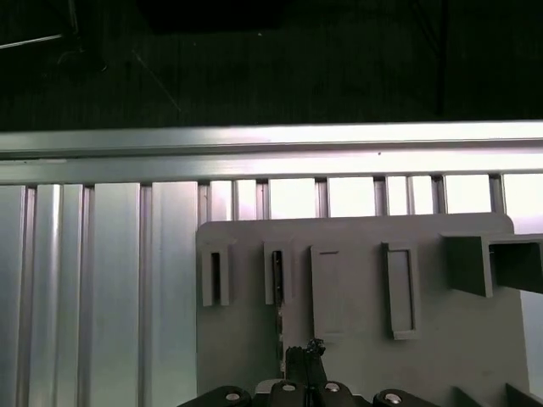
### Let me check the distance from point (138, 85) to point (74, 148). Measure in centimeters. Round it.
Straight line: 90 cm.

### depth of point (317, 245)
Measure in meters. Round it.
0.21 m.

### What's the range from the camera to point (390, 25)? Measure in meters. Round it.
It's about 1.03 m away.

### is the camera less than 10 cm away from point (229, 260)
No.

